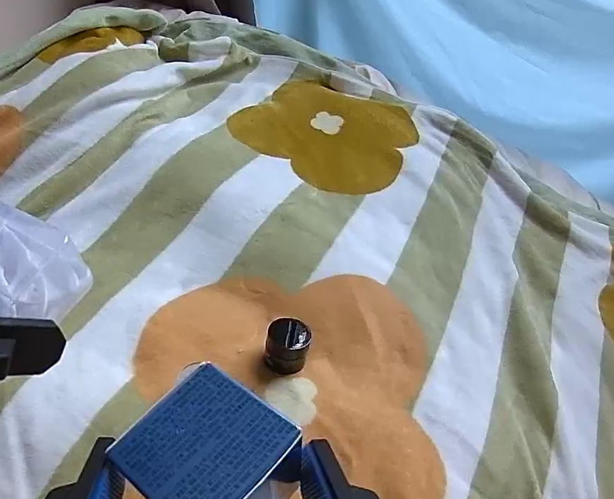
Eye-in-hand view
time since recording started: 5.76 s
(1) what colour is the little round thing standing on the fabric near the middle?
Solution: it's black.
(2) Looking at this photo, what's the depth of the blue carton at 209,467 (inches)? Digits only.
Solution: 3.4
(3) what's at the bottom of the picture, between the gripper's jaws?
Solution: a small box with a patterned face
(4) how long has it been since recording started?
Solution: it's been 5.76 s since recording started.
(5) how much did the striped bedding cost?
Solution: i can't tell its price from the photo.
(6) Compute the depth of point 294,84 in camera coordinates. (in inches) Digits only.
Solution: 27.1
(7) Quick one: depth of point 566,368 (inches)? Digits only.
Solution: 15.2
